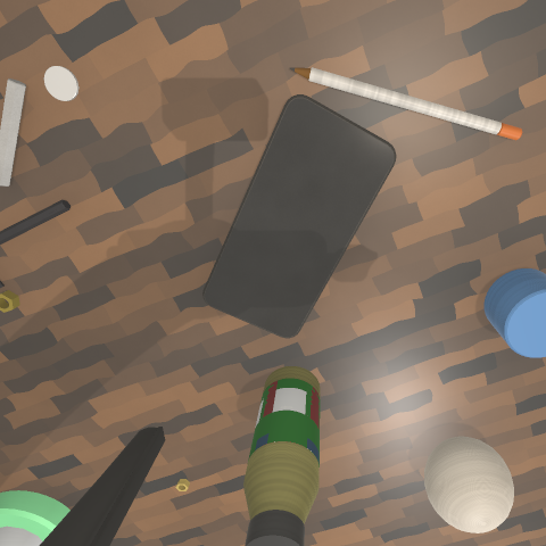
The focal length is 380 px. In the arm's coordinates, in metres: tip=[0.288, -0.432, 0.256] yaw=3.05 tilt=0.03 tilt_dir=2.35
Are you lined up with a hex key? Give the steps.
Hex key: pixel (7, 237)
Where the gripper would land: (339, 245)
Error right in the picture ≈ -0.215 m
Error up in the picture ≈ 0.005 m
Picture right, in the arm's axes = (cos(yaw), sin(yaw)) = (cos(3.05), sin(3.05)) = (-0.996, 0.091)
Picture up, in the arm's axes = (-sin(yaw), cos(yaw)) = (-0.091, -0.996)
Move = error right × picture right + error up × picture up = -0.215 × (-0.996, 0.091) + 0.005 × (-0.091, -0.996) = (0.214, -0.025) m
Goal = tip + move = (0.288, -0.432) + (0.214, -0.025) = (0.502, -0.457) m
Length of the move = √(0.214² + (-0.025)²) = 0.215 m
Lined up (within 0.02 m)? 0.215 ≥ 0.02, so no
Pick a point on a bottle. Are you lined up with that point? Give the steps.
Bottle: pixel (283, 458)
Where the gripper would land: (339, 245)
Error right in the picture ≈ -0.034 m
Error up in the picture ≈ -0.102 m
Picture right, in the arm's axes = (cos(yaw), sin(yaw)) = (cos(3.05), sin(3.05)) = (-0.996, 0.091)
Picture up, in the arm's axes = (-sin(yaw), cos(yaw)) = (-0.091, -0.996)
Move = error right × picture right + error up × picture up = -0.034 × (-0.996, 0.091) + (-0.102) × (-0.091, -0.996) = (0.043, 0.098) m
Goal = tip + move = (0.288, -0.432) + (0.043, 0.098) = (0.331, -0.334) m
Length of the move = √(0.043² + 0.098²) = 0.107 m
Lined up (within 0.02 m)? 0.107 ≥ 0.02, so no
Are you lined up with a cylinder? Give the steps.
Cylinder: pixel (534, 313)
Where the gripper would land: (339, 245)
Error right in the picture ≈ 0.122 m
Error up in the picture ≈ -0.037 m
Picture right, in the arm's axes = (cos(yaw), sin(yaw)) = (cos(3.05), sin(3.05)) = (-0.996, 0.091)
Picture up, in the arm's axes = (-sin(yaw), cos(yaw)) = (-0.091, -0.996)
Move = error right × picture right + error up × picture up = 0.122 × (-0.996, 0.091) + (-0.037) × (-0.091, -0.996) = (-0.118, 0.048) m
Goal = tip + move = (0.288, -0.432) + (-0.118, 0.048) = (0.170, -0.384) m
Length of the move = √((-0.118)² + 0.048²) = 0.127 m
Lined up (within 0.02 m)? 0.127 ≥ 0.02, so no
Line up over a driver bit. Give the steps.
Driver bit: pixel (9, 132)
Where the gripper would land: (339, 245)
Error right in the picture ≈ -0.193 m
Error up in the picture ≈ 0.069 m
Picture right, in the arm's axes = (cos(yaw), sin(yaw)) = (cos(3.05), sin(3.05)) = (-0.996, 0.091)
Picture up, in the arm's axes = (-sin(yaw), cos(yaw)) = (-0.091, -0.996)
Move = error right × picture right + error up × picture up = -0.193 × (-0.996, 0.091) + 0.069 × (-0.091, -0.996) = (0.186, -0.086) m
Goal = tip + move = (0.288, -0.432) + (0.186, -0.086) = (0.474, -0.518) m
Length of the move = √(0.186² + (-0.086)²) = 0.205 m
Lined up before moving (within 0.02 m)? 0.205 ≥ 0.02, so no
